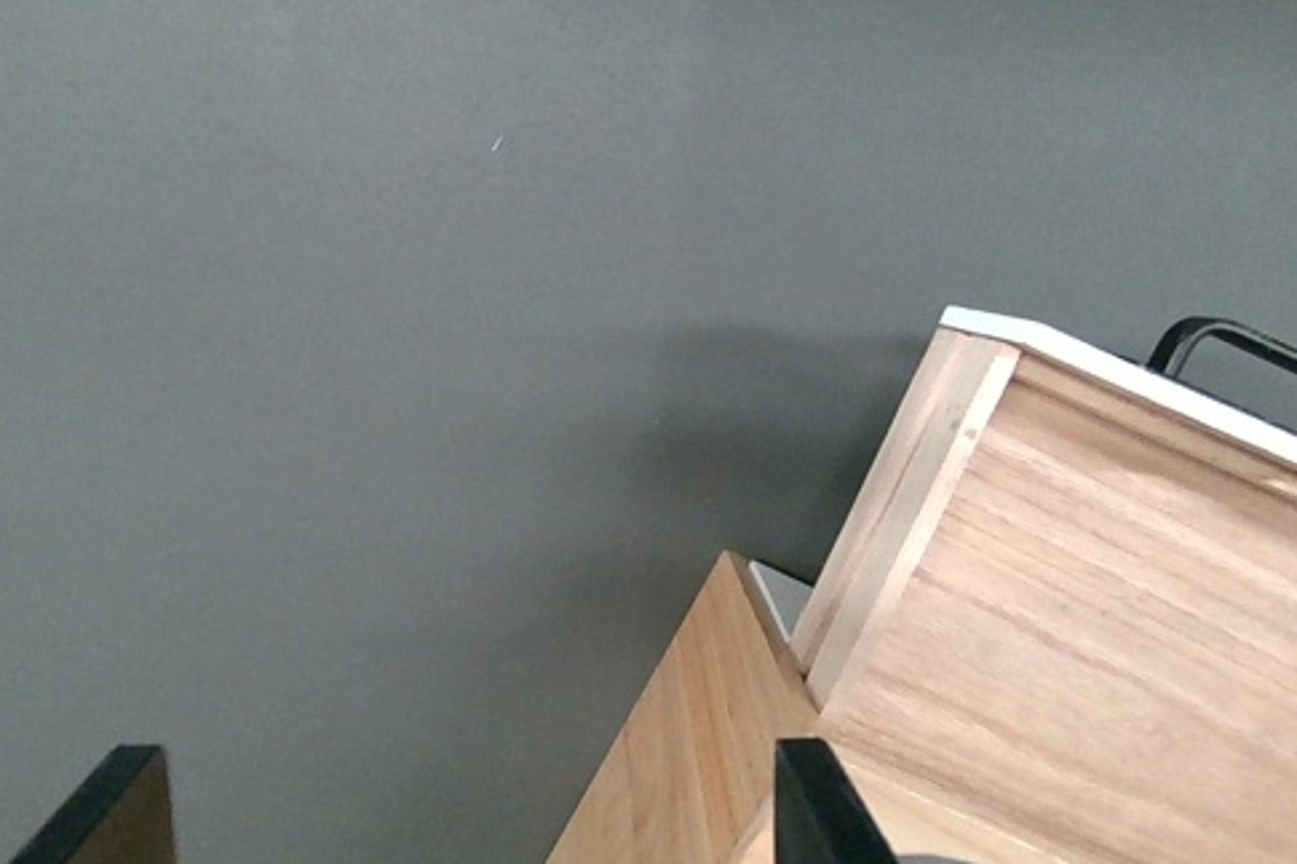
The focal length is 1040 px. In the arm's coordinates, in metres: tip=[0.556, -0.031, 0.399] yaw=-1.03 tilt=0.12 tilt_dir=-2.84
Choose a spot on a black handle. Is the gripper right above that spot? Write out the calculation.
Black handle: pixel (1180, 341)
Going straight down, the gripper lands at: (544, 378)
Offset right in the image ~ 0.260 m
Offset up in the image ~ 0.034 m
Image right, in the arm's axes = (cos(yaw), sin(yaw)) = (cos(-1.03), sin(-1.03)) = (0.515, -0.857)
Image up, in the arm's axes = (-sin(yaw), cos(yaw)) = (0.857, 0.515)
Move = offset right * image right + offset up * image up = 0.260 * (0.515, -0.857) + 0.034 * (0.857, 0.515) = (0.163, -0.205) m
Goal = tip + move = (0.556, -0.031) + (0.163, -0.205) = (0.719, -0.236) m
Distance to move = sqrt(0.163**2 + (-0.205)**2) = 0.262 m
Lined up (within 0.02 m)? 0.262 >= 0.02, so no
